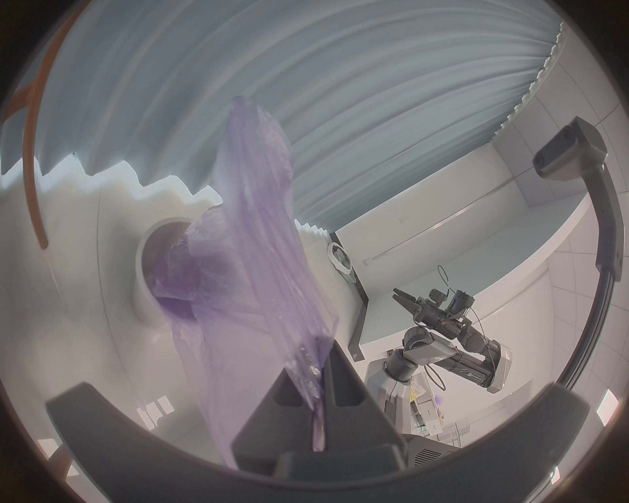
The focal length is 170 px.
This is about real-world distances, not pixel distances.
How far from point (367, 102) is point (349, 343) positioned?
1520 mm

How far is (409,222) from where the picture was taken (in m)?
1.962

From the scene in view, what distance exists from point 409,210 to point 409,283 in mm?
929

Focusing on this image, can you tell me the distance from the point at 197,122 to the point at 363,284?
2.263m

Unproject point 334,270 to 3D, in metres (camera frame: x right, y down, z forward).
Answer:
(0.222, 0.187, 1.803)

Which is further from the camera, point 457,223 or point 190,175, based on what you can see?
point 457,223

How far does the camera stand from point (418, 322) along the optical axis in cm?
35.9

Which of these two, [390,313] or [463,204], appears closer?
[390,313]

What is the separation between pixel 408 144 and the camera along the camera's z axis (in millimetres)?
961

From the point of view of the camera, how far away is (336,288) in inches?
62.86

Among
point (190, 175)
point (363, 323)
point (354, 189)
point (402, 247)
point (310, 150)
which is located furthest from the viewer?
point (402, 247)

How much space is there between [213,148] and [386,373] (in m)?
0.915

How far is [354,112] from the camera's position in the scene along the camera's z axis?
1.860 feet

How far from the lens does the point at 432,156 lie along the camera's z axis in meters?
1.256

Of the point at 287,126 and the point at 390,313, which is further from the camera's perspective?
the point at 390,313

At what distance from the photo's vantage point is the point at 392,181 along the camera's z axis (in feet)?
4.833

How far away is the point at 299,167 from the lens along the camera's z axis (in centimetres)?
82.6

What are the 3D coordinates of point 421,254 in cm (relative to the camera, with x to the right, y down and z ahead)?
(136.0, 2.6, 192.3)

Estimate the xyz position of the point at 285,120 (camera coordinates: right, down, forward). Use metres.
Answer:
(-0.113, -0.524, 0.564)

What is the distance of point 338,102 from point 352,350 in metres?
1.498

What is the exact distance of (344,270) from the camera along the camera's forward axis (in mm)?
1852

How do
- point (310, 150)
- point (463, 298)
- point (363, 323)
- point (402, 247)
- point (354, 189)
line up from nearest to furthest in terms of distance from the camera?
1. point (463, 298)
2. point (310, 150)
3. point (354, 189)
4. point (363, 323)
5. point (402, 247)

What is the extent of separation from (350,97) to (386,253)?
6.130 feet
